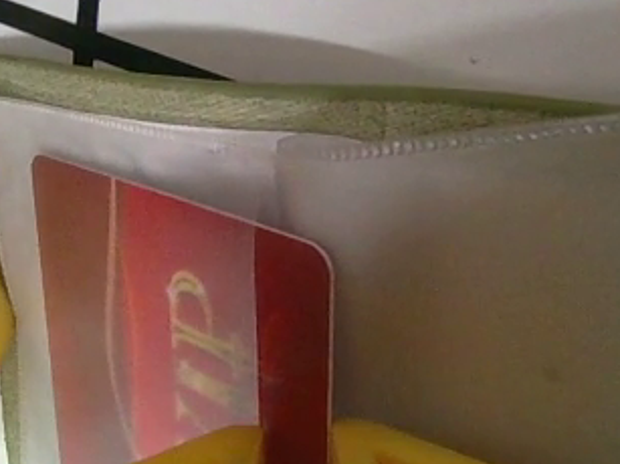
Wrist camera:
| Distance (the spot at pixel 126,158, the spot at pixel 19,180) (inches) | 1.0 |
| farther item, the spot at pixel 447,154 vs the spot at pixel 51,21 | spot at pixel 51,21 |
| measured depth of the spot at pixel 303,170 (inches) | 3.6 |
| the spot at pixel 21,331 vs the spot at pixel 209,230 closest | spot at pixel 209,230 |
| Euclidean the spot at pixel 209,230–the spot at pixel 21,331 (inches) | 2.0 |
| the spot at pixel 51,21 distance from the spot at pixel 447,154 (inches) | 2.5 |
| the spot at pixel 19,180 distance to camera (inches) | 4.7 |
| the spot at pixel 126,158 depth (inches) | 4.1 |
